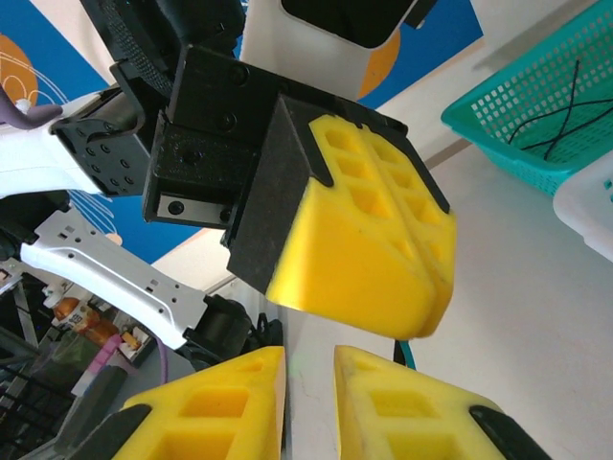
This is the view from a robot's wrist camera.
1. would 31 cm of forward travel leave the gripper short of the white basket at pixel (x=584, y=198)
no
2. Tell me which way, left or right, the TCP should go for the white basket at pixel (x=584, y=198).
right
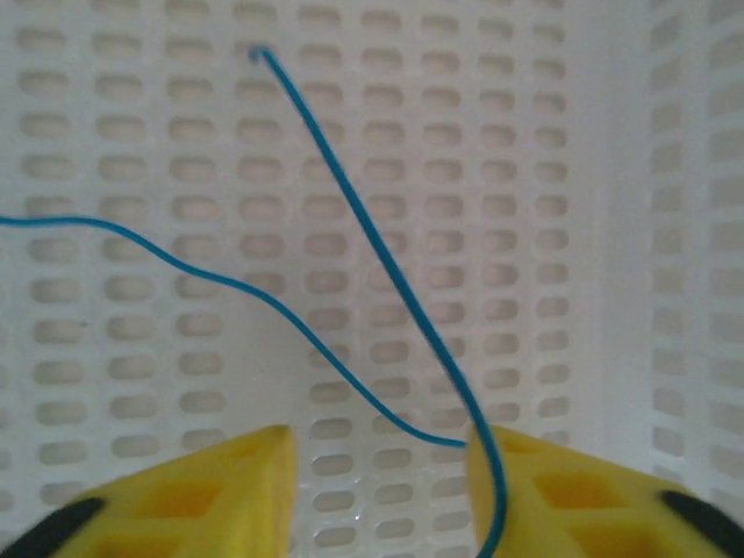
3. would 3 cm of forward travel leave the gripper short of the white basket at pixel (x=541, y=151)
yes
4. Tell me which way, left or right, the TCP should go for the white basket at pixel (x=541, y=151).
right
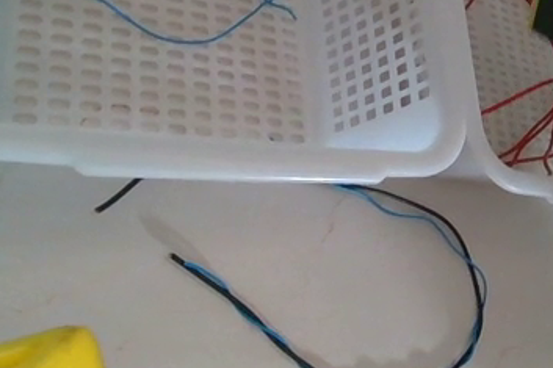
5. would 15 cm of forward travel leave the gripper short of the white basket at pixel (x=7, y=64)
yes
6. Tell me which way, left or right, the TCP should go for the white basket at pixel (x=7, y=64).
left
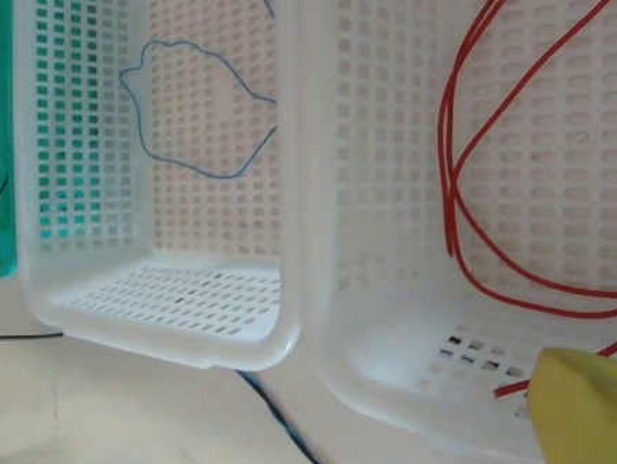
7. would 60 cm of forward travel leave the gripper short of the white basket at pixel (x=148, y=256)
no
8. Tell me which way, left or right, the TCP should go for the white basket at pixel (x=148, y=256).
left
